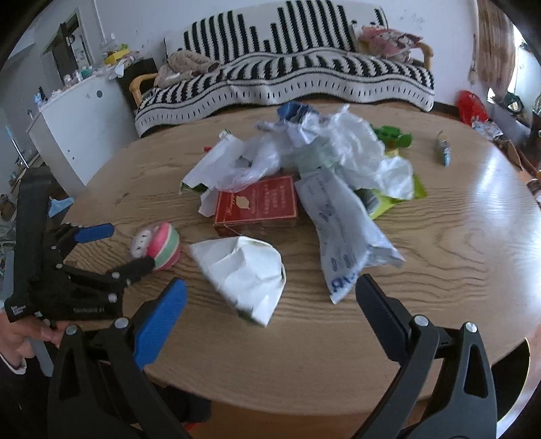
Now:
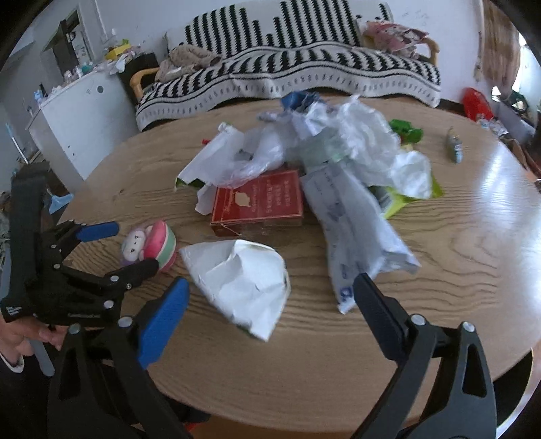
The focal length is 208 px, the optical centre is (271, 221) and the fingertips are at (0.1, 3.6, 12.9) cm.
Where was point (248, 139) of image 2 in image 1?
[247, 147]
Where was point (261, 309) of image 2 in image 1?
[261, 295]
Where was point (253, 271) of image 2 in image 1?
[254, 264]
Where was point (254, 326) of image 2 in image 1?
[255, 310]
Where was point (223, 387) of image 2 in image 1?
[225, 373]
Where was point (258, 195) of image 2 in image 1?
[257, 198]
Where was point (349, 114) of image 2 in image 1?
[339, 124]
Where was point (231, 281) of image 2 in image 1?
[235, 271]
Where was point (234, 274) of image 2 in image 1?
[238, 265]
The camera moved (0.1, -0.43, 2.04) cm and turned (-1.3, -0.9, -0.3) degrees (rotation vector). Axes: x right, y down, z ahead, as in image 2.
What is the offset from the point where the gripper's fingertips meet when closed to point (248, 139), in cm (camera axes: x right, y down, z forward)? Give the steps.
Same point in image 1: (247, 147)
Lens distortion: small
With the camera's turn undone = (247, 147) rotated by (1.3, 0.9, 0.3) degrees = (251, 142)
Disparity in x = 251 - 248 = 3 px, too small to triangulate
Depth by eye ≈ 20.9 cm
Right of the camera ≈ -2.5 cm
Down from the camera ≈ -8.8 cm
Offset = (right, down, depth) - fingertips = (-2.5, -8.8, 20.9) - (0.1, 3.6, 12.9) = (-2.6, -12.4, 8.0) cm
Would the fingertips close on that exact spot? no
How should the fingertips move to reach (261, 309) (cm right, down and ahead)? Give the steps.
Same point in image 1: (261, 295)
Lens distortion: too large to triangulate
Depth by eye ≈ 11.5 cm
Right of the camera ≈ -0.6 cm
Down from the camera ≈ 5.2 cm
Offset = (right, down, depth) - fingertips = (-0.6, 5.2, 11.5) - (0.1, 3.6, 12.9) = (-0.7, 1.6, -1.4) cm
Would the fingertips close on that exact spot? maybe
